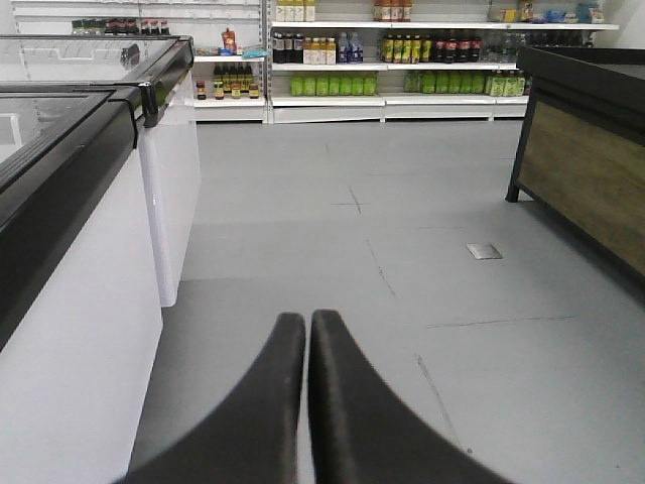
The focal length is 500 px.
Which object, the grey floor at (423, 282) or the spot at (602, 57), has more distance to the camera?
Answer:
spot at (602, 57)
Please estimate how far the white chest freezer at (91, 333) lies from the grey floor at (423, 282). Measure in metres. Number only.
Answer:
1.41
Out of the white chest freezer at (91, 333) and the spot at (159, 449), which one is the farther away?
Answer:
spot at (159, 449)
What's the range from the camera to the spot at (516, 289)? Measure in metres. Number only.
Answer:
1.81
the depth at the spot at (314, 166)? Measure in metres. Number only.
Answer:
2.96
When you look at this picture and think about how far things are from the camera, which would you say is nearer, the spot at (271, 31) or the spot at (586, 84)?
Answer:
spot at (586, 84)
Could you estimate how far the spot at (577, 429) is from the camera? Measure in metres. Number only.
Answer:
1.26
